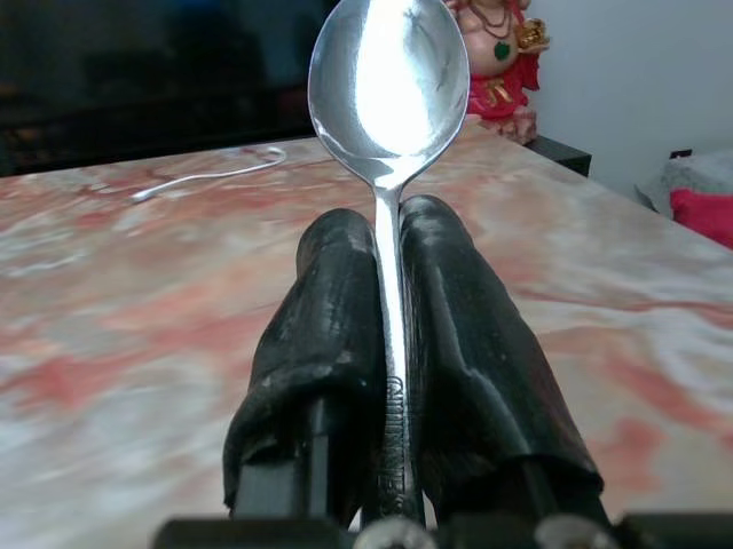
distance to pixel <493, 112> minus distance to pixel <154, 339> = 33.7 inches
